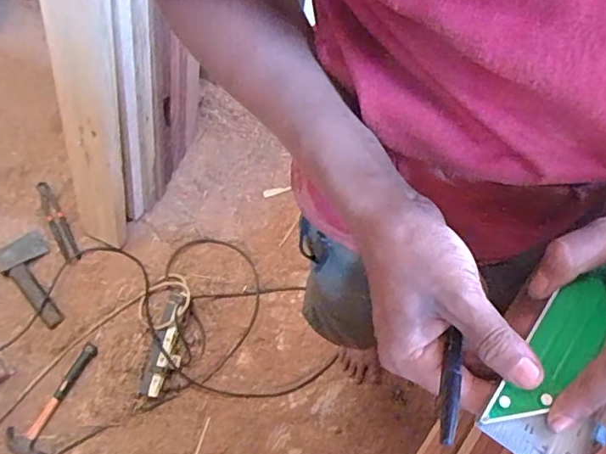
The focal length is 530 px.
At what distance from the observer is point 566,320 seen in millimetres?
281

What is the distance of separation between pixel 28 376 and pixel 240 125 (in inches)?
32.79

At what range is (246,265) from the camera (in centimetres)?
137.4

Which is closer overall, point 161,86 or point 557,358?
point 557,358

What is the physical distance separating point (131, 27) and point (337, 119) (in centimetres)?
91.6

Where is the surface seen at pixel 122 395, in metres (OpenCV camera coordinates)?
(-0.411, 0.401, 1.257)

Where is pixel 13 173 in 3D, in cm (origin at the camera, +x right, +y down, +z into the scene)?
(-77.9, -13.6, 156.5)

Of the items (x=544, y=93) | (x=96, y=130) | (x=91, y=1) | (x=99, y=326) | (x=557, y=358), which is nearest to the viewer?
(x=544, y=93)

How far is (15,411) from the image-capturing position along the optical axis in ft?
4.197

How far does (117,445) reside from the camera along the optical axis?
1229 millimetres

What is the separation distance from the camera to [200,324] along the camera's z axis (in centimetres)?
131.4

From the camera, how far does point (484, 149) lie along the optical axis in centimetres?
30.6

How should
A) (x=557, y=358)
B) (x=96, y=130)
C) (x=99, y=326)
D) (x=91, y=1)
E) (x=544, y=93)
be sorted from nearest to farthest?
(x=544, y=93), (x=557, y=358), (x=91, y=1), (x=96, y=130), (x=99, y=326)

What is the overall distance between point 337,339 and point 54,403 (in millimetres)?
814

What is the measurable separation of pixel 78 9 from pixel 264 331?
2.512 feet

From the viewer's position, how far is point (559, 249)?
0.276 metres

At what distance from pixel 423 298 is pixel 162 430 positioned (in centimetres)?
112.6

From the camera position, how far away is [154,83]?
1235 millimetres

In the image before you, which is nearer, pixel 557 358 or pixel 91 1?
pixel 557 358

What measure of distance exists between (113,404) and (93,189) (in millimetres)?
514

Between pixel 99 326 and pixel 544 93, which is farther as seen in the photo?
pixel 99 326

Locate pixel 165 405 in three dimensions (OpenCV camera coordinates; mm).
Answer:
(-314, 424, 1249)

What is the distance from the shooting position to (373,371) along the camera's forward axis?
1239 mm
